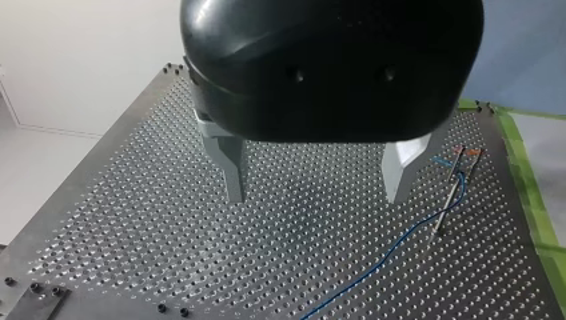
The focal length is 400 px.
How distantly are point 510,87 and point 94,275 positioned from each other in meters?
0.978

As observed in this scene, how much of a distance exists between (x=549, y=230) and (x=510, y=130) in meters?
0.305

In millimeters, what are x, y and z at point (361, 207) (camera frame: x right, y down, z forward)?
(126, 59, 693)

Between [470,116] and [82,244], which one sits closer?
[82,244]

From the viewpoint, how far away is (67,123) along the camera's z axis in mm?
1884

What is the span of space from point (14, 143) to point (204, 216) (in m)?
1.714

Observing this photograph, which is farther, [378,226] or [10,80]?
[10,80]

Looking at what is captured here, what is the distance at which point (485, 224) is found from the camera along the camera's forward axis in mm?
677

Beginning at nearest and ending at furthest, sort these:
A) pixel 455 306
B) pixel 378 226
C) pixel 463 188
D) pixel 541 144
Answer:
pixel 455 306
pixel 378 226
pixel 463 188
pixel 541 144

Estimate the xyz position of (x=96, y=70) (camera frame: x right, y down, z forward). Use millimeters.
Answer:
(-776, -418, 1657)

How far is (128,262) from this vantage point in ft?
1.902

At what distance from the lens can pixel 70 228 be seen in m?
0.620

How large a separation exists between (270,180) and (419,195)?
26.8cm

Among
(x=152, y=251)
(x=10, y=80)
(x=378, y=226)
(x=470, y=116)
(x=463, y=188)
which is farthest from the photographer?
(x=10, y=80)

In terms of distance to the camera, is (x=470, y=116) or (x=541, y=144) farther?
(x=470, y=116)

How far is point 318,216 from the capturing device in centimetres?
66.9

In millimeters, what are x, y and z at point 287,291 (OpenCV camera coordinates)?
(0, 163, 557)

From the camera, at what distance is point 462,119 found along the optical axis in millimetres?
926

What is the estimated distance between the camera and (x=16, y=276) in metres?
0.550

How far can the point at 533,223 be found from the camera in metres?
0.685

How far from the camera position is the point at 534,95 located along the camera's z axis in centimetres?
99.1

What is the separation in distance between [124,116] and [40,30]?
3.471ft

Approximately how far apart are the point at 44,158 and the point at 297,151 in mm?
1524
